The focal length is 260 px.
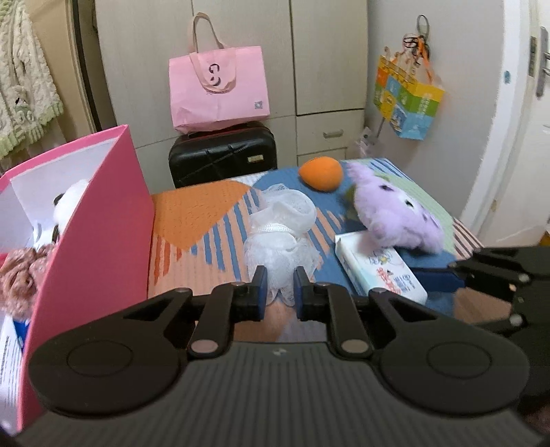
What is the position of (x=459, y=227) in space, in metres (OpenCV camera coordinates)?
(0.208, 0.018, 0.240)

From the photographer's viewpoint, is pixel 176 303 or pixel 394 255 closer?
pixel 176 303

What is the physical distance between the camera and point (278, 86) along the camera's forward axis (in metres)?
0.90

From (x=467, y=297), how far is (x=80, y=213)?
0.29 meters

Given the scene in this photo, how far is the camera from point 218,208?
0.28 metres

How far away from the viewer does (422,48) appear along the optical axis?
58.0cm

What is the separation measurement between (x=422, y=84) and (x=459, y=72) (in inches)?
5.02

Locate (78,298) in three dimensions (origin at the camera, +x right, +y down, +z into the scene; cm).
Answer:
(-9.5, 4.2, 9.0)

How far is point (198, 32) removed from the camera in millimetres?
691

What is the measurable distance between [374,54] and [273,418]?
117.9 cm

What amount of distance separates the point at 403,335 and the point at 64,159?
1.068 ft

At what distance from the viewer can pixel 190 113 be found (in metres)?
0.73

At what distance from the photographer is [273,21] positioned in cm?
74.0

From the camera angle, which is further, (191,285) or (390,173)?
(390,173)

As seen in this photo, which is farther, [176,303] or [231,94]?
[231,94]

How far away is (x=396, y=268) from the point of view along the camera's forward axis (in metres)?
0.17

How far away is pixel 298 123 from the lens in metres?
1.02
